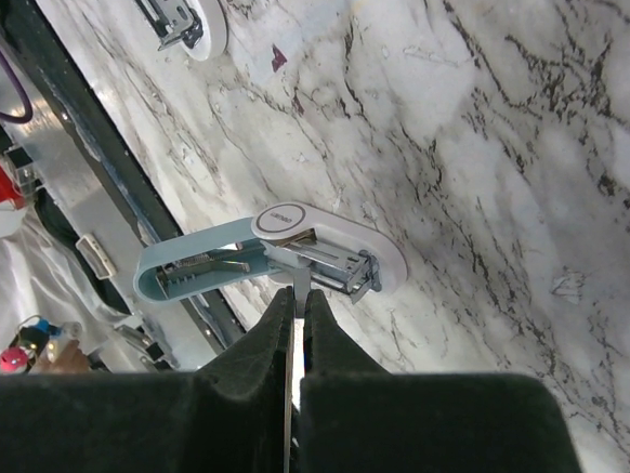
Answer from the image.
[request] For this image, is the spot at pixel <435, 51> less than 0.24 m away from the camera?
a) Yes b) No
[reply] a
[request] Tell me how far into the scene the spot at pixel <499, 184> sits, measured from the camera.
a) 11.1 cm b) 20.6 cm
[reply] a
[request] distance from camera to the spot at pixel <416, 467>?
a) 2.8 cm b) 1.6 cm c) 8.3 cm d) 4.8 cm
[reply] a
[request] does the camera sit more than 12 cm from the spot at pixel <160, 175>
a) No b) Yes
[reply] b
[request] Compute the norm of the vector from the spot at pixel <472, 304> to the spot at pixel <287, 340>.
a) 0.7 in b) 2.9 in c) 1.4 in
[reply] b
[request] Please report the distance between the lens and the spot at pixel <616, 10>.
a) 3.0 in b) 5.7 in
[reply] a
